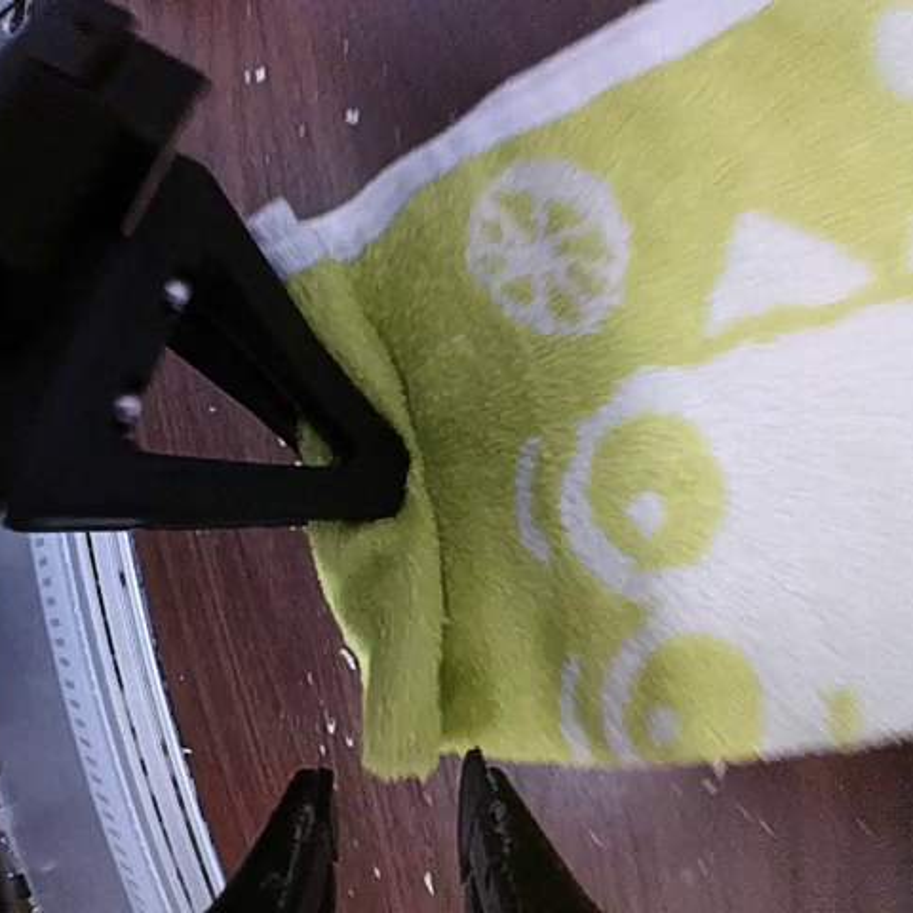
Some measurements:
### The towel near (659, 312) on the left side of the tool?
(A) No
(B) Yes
(A)

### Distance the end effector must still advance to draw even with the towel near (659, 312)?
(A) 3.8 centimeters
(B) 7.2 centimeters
(A)

